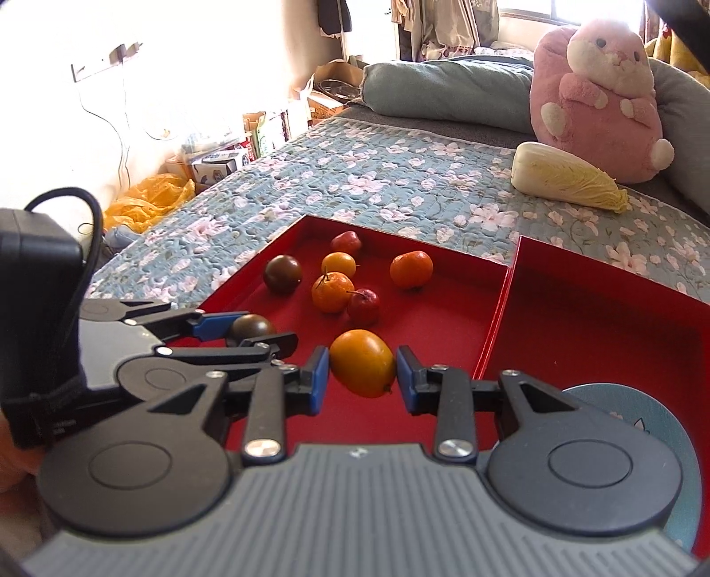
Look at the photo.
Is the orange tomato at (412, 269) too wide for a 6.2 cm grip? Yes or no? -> No
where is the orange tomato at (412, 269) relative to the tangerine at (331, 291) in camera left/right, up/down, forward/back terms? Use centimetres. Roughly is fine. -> right by 7 / up by 2 / forward by 1
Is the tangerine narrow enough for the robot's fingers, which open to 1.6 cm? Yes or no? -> No
